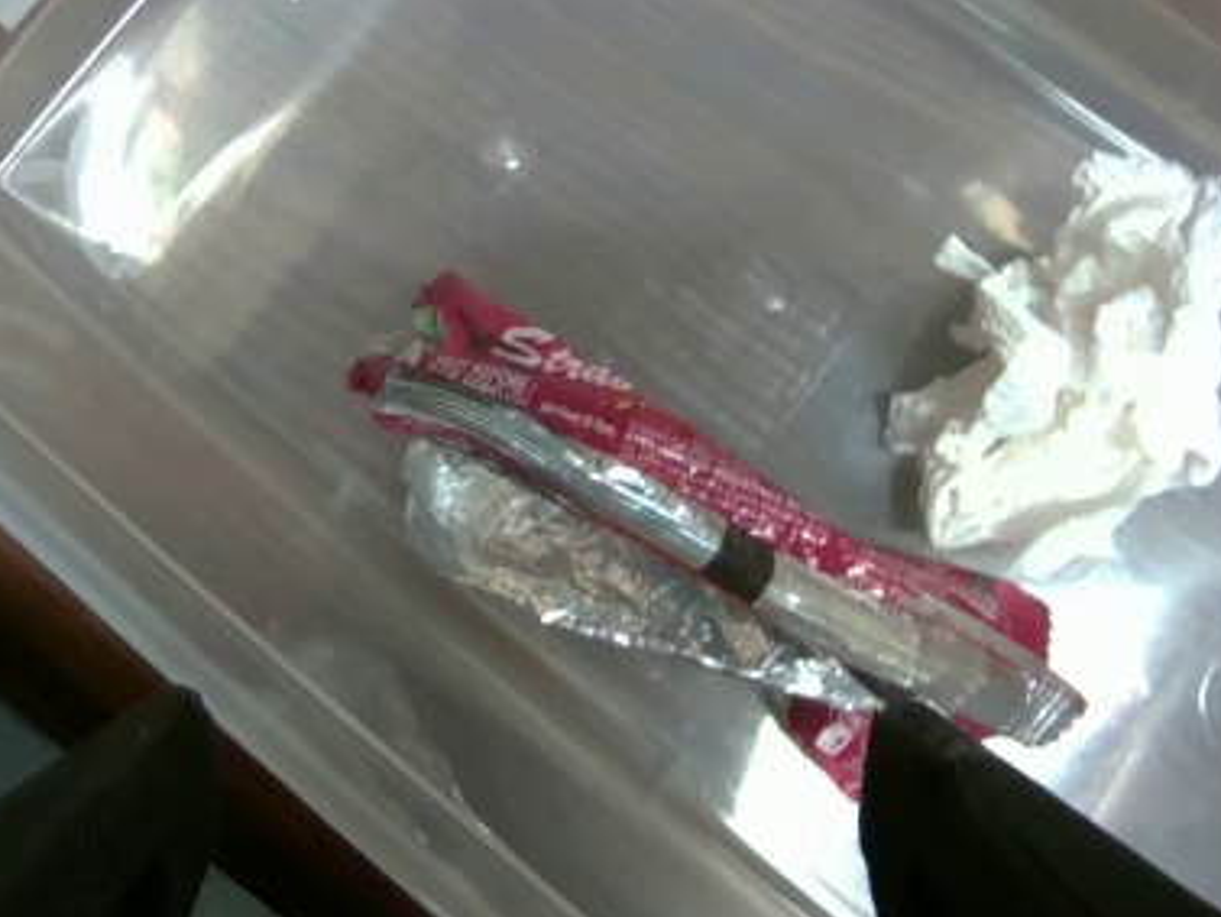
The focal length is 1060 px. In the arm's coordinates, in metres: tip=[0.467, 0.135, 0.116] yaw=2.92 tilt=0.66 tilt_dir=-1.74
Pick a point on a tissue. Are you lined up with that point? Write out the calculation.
Tissue: pixel (1076, 422)
Going straight down, the gripper lands at: (563, 657)
Gap right in the image ≈ 0.086 m
Gap up in the image ≈ 0.041 m
Image right, in the arm's axes = (cos(yaw), sin(yaw)) = (cos(2.92), sin(2.92)) = (-0.976, 0.220)
Image up, in the arm's axes = (-sin(yaw), cos(yaw)) = (-0.220, -0.976)
Move = gap right * image right + gap up * image up = 0.086 * (-0.976, 0.220) + 0.041 * (-0.220, -0.976) = (-0.093, -0.021) m
Goal = tip + move = (0.467, 0.135) + (-0.093, -0.021) = (0.374, 0.114) m
Length of the move = sqrt((-0.093)^2 + (-0.021)^2) = 0.095 m
Lined up (within 0.02 m)? 0.095 >= 0.02, so no
